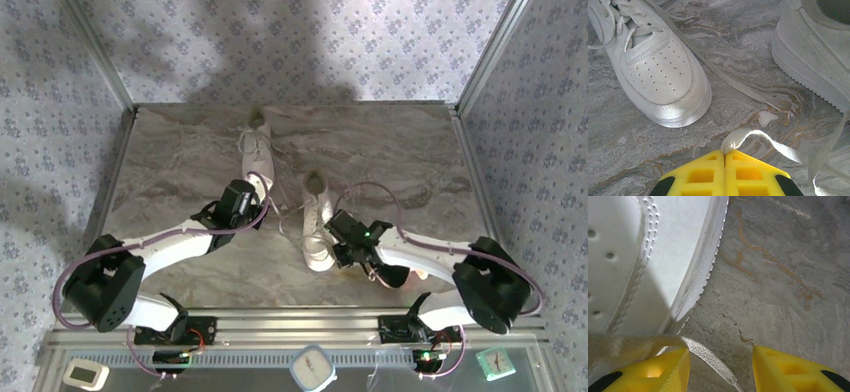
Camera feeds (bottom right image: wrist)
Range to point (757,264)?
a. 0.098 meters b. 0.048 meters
a.

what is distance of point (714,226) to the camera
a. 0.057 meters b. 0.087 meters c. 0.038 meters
b.

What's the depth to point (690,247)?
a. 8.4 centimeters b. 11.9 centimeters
a.

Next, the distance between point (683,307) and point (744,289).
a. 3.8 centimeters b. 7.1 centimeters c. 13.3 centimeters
a.

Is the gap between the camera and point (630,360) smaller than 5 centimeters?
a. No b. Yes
a.

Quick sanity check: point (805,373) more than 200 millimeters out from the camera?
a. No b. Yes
a.

